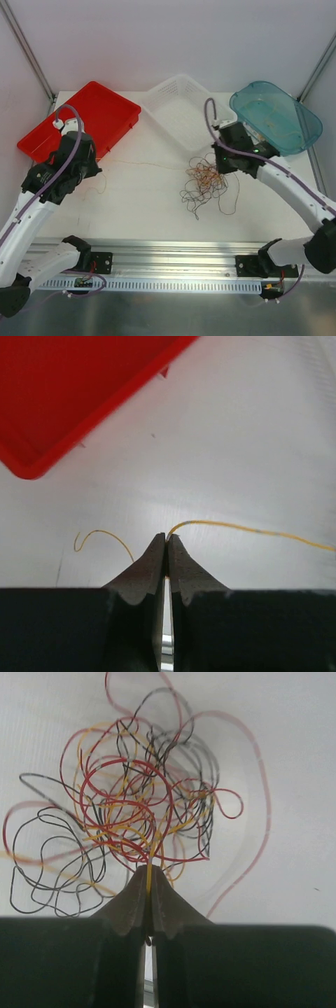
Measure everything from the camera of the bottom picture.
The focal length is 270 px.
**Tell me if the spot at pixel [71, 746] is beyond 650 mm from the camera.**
No.

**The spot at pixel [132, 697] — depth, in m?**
0.261

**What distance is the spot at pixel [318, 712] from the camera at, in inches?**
10.9

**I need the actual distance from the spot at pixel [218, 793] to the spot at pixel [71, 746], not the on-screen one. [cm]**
15.9

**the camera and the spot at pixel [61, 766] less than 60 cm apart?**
Yes.

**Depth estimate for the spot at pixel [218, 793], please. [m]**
0.292

